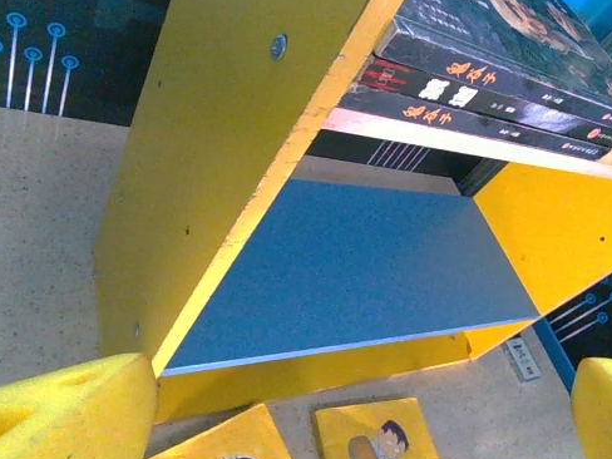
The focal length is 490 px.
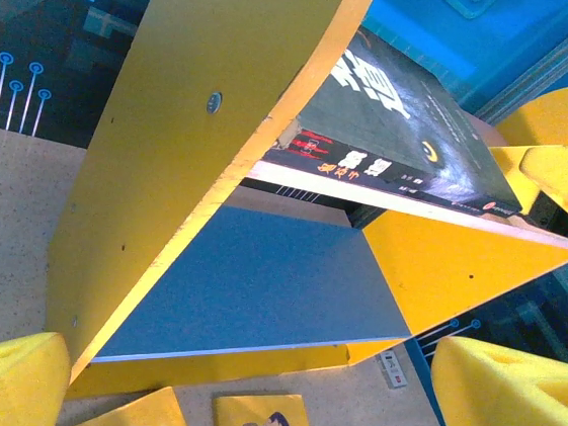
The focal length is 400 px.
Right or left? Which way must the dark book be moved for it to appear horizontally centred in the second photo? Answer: left
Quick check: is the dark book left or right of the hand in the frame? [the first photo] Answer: right
